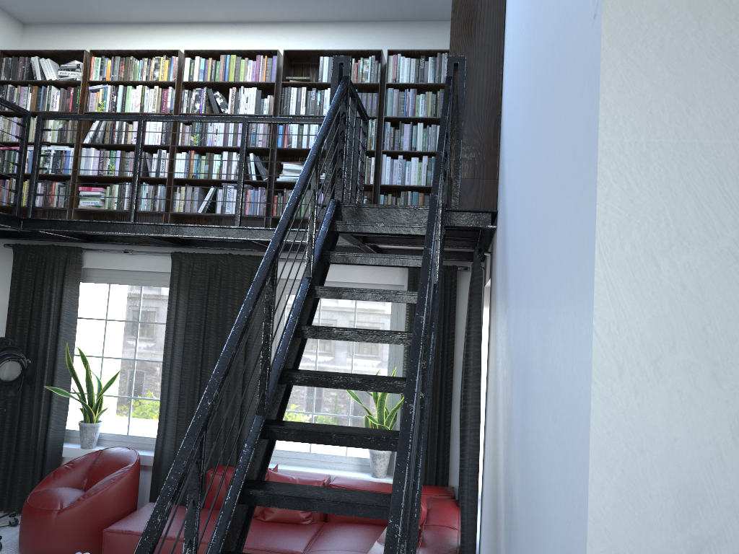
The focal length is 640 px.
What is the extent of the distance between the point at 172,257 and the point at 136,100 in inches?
55.9

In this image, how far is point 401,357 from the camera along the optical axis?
5350 mm

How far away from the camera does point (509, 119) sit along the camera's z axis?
2669 millimetres

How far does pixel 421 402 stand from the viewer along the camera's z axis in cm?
220

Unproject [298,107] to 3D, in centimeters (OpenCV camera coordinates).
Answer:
(-60, -122, 544)

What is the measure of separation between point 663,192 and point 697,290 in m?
0.12

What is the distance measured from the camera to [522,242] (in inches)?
69.2

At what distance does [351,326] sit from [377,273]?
53cm

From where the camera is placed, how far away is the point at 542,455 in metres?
1.13

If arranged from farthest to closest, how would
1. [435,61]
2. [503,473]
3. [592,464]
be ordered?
1. [435,61]
2. [503,473]
3. [592,464]

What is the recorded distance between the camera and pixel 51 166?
570 cm

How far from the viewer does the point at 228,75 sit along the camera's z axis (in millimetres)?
5544

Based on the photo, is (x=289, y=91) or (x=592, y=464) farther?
(x=289, y=91)

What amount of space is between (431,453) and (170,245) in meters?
2.86

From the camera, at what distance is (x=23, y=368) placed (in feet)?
16.6

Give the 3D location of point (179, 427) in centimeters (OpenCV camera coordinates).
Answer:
(-161, 150, 543)

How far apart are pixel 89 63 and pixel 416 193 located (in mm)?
3180

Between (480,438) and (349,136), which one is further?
(480,438)

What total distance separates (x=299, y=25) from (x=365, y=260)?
350 cm

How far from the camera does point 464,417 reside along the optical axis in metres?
3.66

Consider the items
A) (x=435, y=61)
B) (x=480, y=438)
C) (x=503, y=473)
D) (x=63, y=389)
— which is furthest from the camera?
(x=63, y=389)

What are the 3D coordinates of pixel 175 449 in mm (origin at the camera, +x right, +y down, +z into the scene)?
(-1640, 1679, 5411)

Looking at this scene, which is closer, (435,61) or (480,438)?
(480,438)
